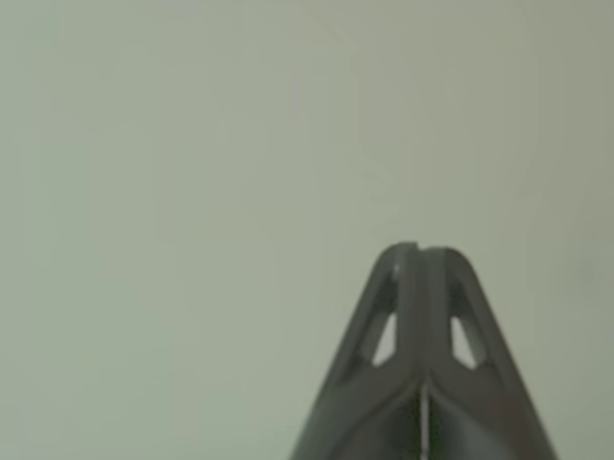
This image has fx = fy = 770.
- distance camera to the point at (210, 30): 618 millimetres
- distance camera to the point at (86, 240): 716 millimetres
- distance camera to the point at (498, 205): 700 millimetres
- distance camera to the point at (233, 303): 754 millimetres
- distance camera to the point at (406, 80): 638 millimetres
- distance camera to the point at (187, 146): 669 millimetres
